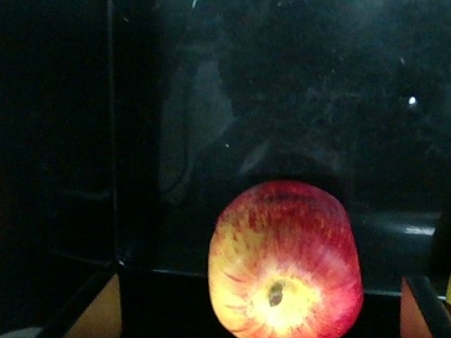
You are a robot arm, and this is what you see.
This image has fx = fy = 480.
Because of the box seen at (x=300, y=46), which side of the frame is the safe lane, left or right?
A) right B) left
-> B
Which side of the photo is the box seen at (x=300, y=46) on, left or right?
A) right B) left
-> A
